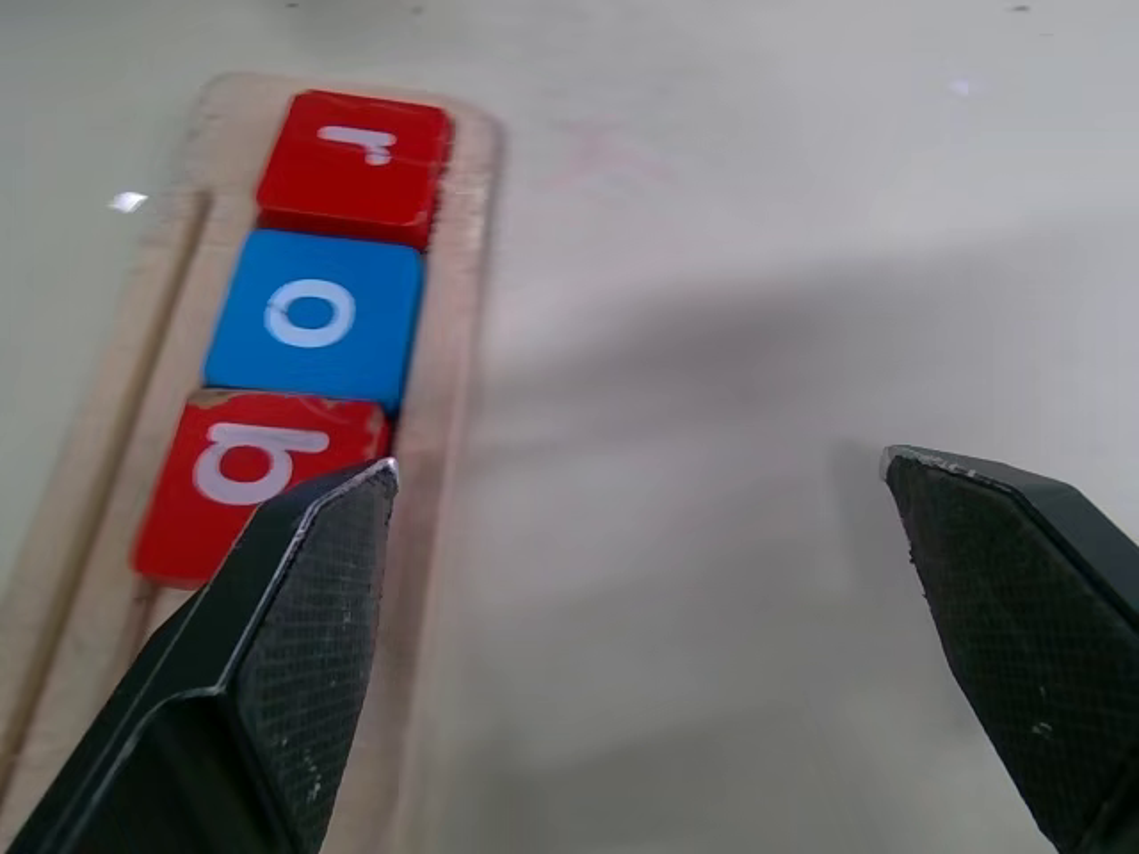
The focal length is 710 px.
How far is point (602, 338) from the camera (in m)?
0.129
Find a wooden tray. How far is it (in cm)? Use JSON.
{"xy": [77, 612], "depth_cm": 10.1}
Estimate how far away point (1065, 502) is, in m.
0.073
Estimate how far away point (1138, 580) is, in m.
0.063
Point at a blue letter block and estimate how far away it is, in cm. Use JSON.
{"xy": [317, 315], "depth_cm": 11.7}
